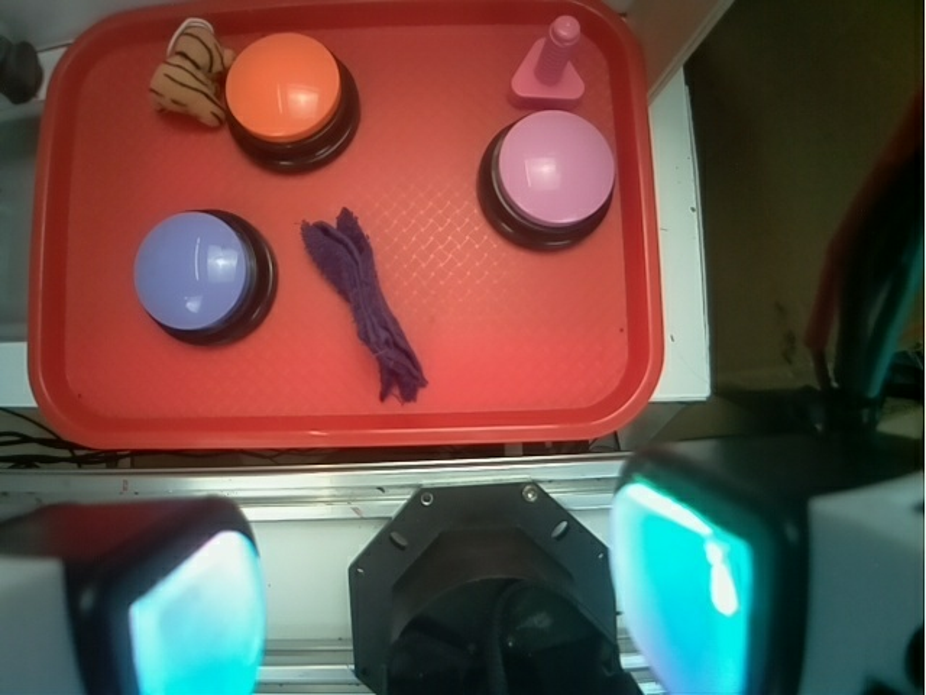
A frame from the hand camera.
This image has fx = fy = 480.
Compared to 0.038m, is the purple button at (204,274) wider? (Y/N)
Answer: Y.
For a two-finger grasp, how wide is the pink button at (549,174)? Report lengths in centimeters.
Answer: Close to 6.8cm.
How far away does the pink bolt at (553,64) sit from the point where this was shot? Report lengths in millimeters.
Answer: That's 268mm.
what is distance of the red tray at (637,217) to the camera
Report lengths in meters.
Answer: Around 0.291m.
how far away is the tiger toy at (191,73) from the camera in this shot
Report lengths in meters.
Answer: I'd estimate 0.261m.
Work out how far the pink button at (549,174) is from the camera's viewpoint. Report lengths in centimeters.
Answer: Roughly 26.9cm from the viewpoint.
